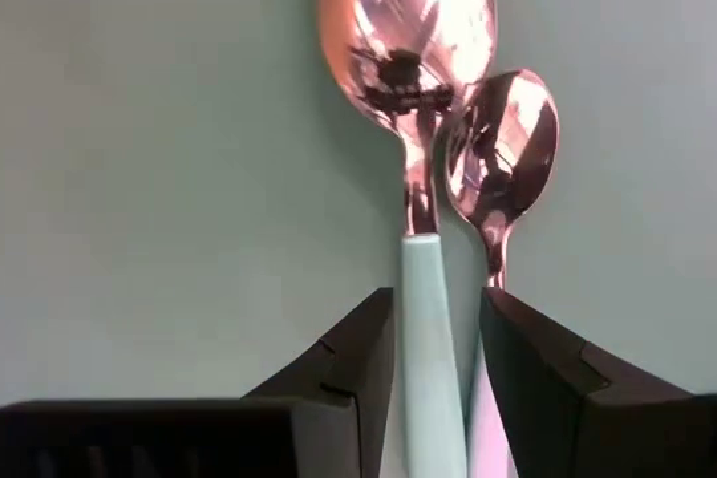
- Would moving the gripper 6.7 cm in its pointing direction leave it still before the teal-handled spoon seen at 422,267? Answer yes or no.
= no
